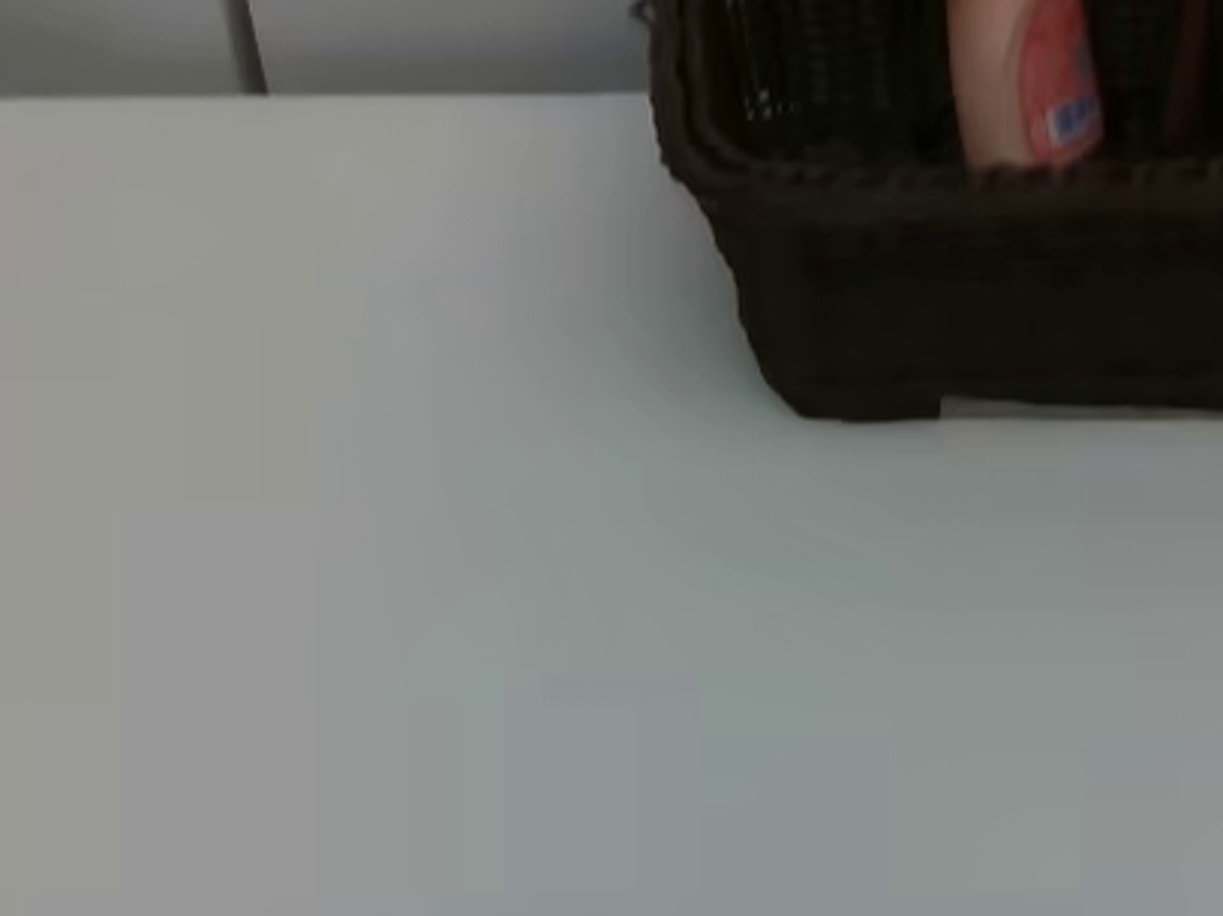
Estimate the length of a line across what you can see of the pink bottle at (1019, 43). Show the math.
Actual size ≈ 4.5 cm
Endpoints: (950, 57), (1085, 31)
Size in the image = √((1085 - 950)² + (57 - 31)²) = 137 px
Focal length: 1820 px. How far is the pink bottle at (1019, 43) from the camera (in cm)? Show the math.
Distance = focal length · actual size / size in the image = 1820 · 4.5 / 137 = 59.8 cm
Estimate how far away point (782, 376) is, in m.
0.537
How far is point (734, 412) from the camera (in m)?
0.552
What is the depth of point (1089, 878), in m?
0.441
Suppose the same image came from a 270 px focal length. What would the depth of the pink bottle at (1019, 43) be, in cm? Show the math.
Distance = focal length · actual size / size in the image = 270 · 4.5 / 137 = 8.9 cm
